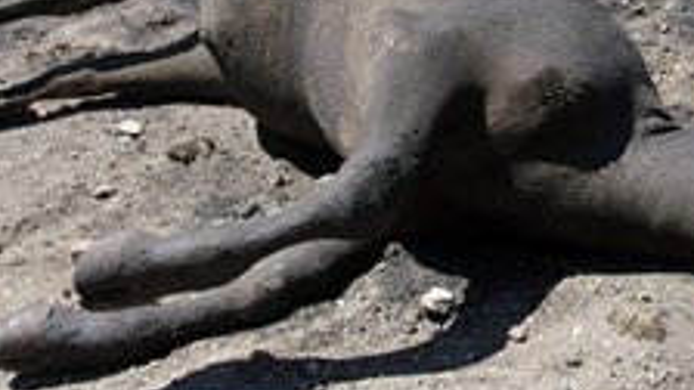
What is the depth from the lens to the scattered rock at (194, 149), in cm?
644.1
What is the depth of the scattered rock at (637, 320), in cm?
475.6
